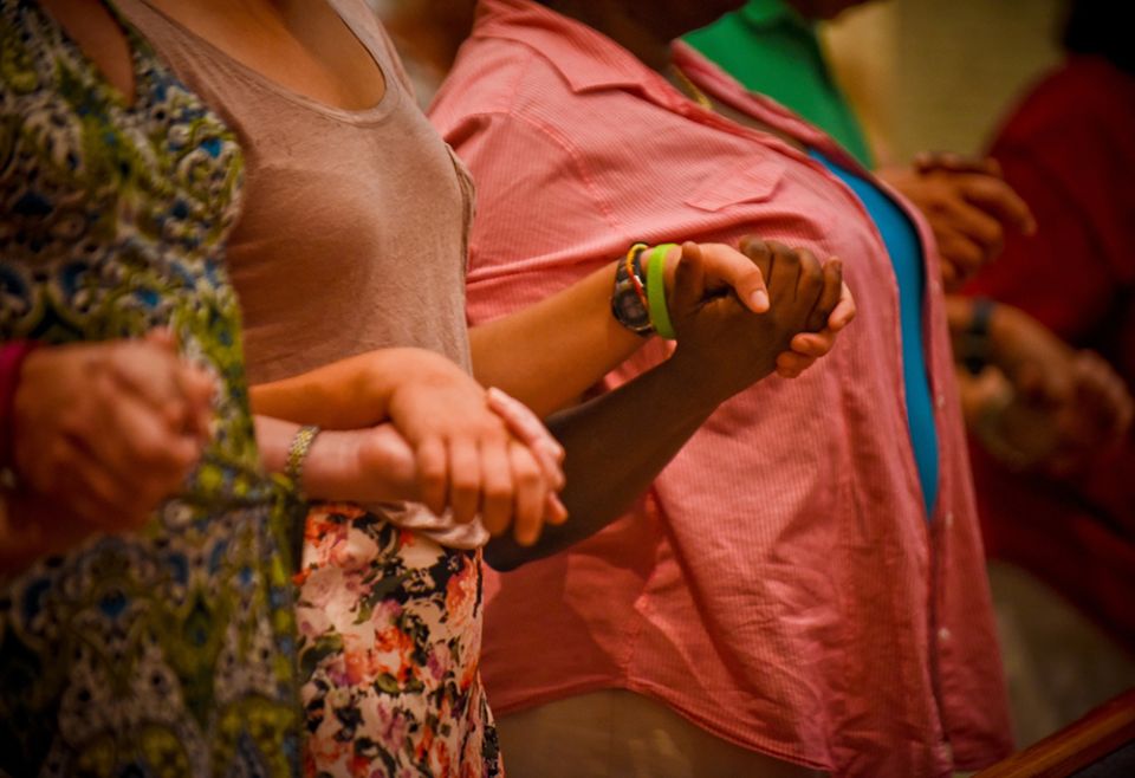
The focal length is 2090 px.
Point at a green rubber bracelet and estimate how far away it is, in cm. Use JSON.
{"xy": [659, 292], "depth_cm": 158.0}
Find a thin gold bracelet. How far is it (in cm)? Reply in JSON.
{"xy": [299, 454], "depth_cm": 138.2}
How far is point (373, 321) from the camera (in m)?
1.467
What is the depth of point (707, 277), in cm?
156.2
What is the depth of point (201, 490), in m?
1.314
